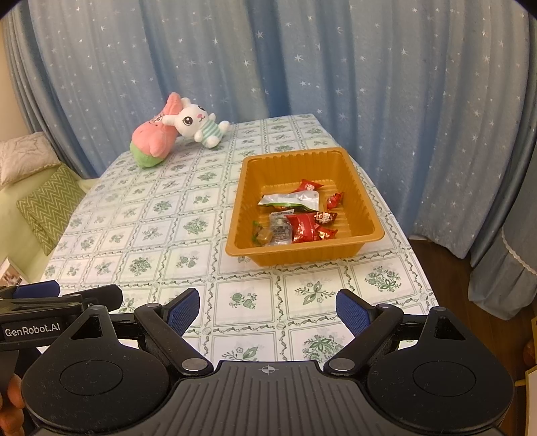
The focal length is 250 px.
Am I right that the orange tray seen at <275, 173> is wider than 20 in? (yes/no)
No
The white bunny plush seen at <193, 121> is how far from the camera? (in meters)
0.664 m
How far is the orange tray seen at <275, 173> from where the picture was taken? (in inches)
20.6 in
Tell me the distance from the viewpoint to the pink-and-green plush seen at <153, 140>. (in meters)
0.636 m
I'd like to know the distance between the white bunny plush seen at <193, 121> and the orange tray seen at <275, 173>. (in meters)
0.338 m
